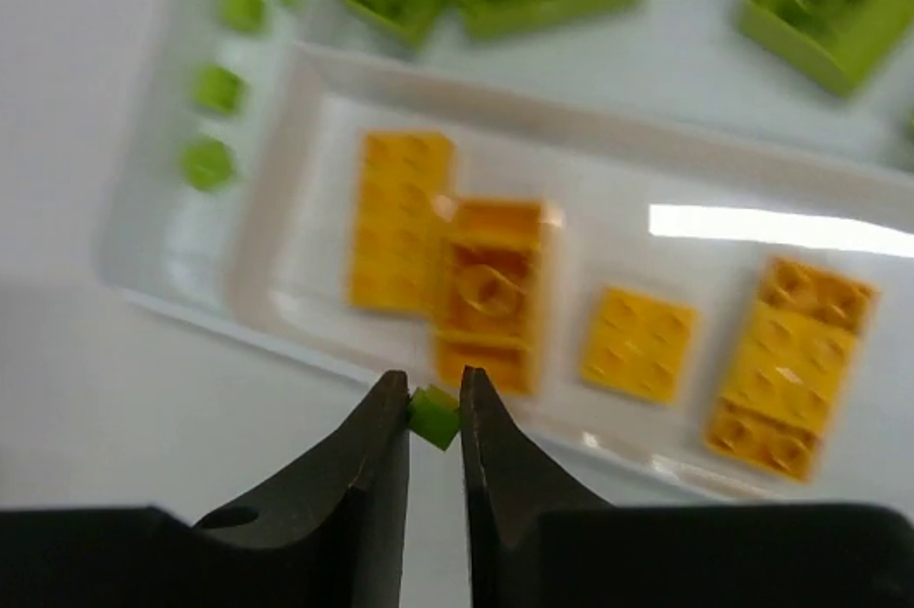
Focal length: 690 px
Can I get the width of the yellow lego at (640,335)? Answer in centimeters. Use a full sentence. The span of the yellow lego at (640,335) from edge to edge is 3.2 cm.
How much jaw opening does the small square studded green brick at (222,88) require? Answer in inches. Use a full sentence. The small square studded green brick at (222,88) is approximately 0.7 in in width.
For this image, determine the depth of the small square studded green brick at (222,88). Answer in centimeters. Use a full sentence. In this image, the depth of the small square studded green brick at (222,88) is roughly 29.4 cm.
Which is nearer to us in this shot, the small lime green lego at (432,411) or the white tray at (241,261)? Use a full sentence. Comparing how far the small lime green lego at (432,411) and the white tray at (241,261) are from the camera, the nearer is the small lime green lego.
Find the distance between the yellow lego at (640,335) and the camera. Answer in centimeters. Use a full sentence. Measured from the camera, the yellow lego at (640,335) is 22.3 cm away.
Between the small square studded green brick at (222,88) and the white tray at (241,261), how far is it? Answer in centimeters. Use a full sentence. From the white tray at (241,261) to the small square studded green brick at (222,88) it is 7.7 cm.
